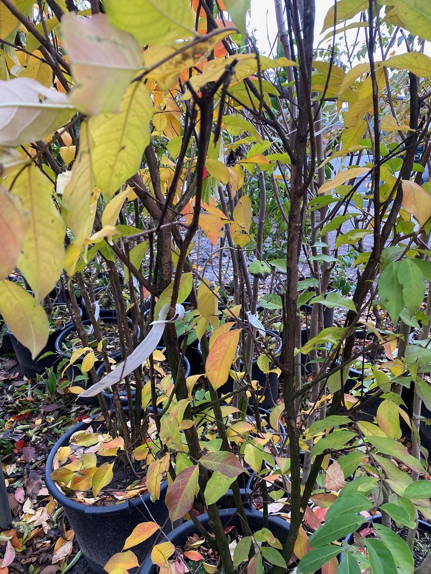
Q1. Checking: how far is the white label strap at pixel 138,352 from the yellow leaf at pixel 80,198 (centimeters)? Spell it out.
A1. Twenty-seven centimetres.

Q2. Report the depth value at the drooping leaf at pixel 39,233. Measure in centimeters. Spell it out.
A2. Twenty-nine centimetres.

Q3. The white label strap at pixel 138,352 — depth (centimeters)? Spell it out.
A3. Fifty-two centimetres.

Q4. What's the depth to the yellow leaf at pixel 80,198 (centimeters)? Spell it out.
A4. Twenty-eight centimetres.

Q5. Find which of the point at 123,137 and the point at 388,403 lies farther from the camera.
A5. The point at 388,403.

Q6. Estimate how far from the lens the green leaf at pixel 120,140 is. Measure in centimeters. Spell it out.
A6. Twenty-eight centimetres.

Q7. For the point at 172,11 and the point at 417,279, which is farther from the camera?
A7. The point at 417,279.

